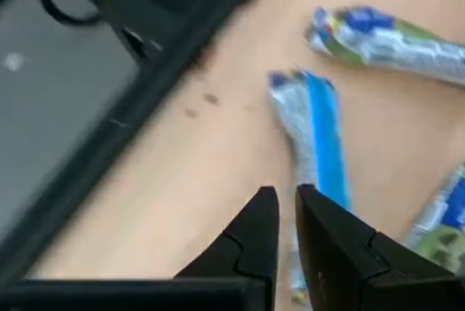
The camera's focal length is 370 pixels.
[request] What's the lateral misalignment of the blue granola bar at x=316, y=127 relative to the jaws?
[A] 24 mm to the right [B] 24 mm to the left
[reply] [A]
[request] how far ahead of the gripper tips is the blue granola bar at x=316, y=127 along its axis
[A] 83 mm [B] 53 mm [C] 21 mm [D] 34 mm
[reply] [A]
